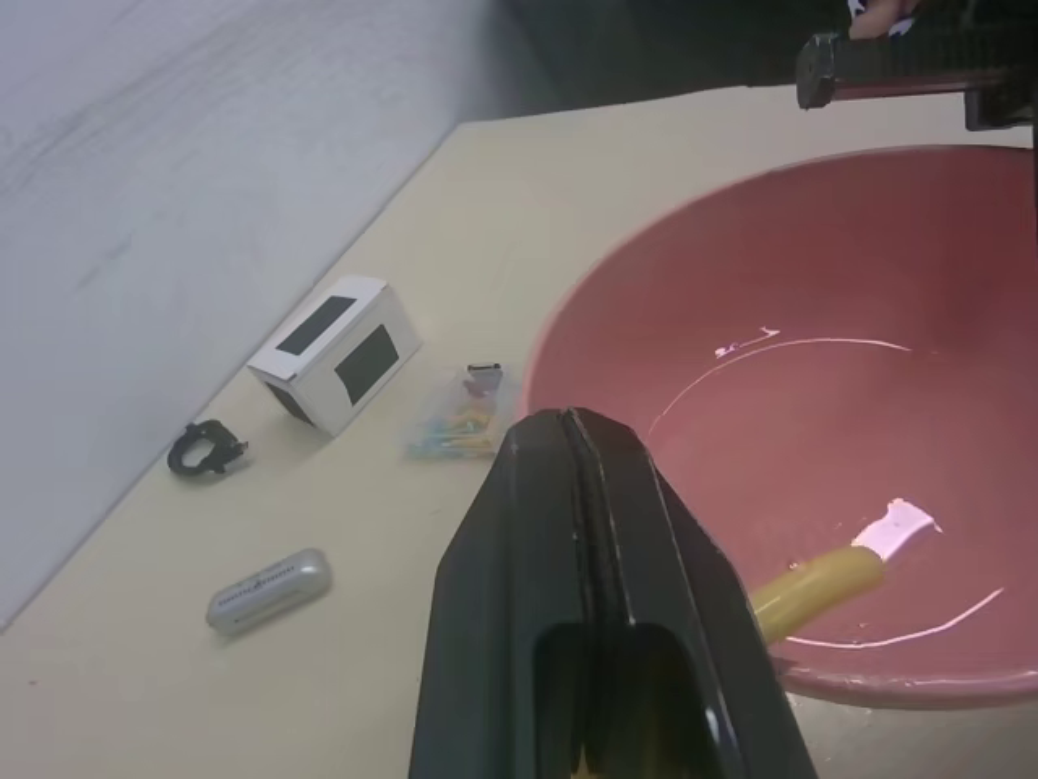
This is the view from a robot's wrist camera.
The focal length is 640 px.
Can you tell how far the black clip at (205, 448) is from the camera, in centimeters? Its depth is about 53.6 cm.
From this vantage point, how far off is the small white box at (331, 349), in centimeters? It's about 47.1 cm away.
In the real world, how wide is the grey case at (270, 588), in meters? The grey case at (270, 588): about 0.028 m.
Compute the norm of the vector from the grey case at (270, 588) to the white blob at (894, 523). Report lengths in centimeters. About 34.0 cm apart.
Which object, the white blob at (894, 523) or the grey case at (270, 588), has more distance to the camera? The grey case.
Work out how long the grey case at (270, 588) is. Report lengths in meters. 0.081 m, roughly.
